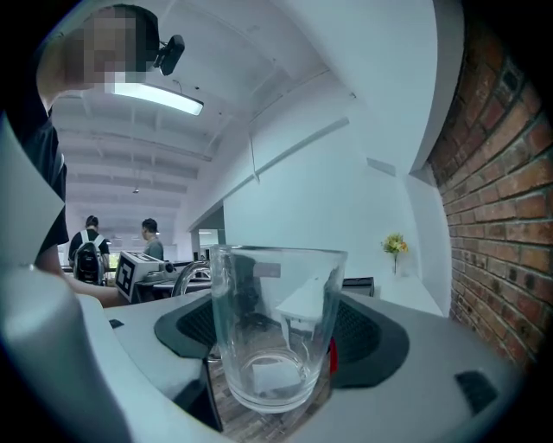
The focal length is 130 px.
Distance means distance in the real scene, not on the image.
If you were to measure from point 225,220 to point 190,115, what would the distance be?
188.3 centimetres

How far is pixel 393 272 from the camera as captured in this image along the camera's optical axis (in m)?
0.700

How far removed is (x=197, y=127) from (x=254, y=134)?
3.975 feet

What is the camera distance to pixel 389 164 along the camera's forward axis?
2.090ft

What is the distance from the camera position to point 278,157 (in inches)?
53.06

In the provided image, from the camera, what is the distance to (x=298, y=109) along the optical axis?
114.3 cm

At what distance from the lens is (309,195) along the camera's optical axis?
115.7 cm

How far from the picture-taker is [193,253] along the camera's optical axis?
393.9 centimetres

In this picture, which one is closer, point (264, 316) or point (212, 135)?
point (264, 316)

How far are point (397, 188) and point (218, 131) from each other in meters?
2.408

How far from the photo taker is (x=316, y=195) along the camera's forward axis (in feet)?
3.648

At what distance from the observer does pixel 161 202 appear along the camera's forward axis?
139.05 inches

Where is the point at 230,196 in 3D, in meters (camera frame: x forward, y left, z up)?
(2.020, 0.765, 0.434)

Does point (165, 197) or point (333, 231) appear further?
point (165, 197)

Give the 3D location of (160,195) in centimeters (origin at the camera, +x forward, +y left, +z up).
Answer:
(336.5, 382.5, 90.3)

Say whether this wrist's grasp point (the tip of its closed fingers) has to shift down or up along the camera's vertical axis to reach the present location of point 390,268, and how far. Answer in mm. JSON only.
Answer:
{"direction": "down", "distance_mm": 264}

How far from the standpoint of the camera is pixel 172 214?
13.964 ft

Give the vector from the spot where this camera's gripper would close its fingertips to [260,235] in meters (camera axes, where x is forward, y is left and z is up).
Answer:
(1.456, 0.198, -0.094)

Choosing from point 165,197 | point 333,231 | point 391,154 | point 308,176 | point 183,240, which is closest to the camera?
point 391,154

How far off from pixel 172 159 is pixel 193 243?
2954 millimetres

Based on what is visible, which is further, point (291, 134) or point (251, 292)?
point (291, 134)

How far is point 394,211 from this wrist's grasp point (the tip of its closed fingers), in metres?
1.024

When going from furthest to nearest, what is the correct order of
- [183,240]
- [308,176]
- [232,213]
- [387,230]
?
[183,240] → [232,213] → [308,176] → [387,230]

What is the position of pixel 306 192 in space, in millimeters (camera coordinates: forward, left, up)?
(1178, -268, 289)

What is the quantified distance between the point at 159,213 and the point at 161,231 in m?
0.757

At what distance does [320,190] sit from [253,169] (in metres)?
0.939

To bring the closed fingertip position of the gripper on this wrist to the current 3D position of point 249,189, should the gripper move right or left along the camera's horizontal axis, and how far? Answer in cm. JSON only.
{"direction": "left", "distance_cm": 37.5}
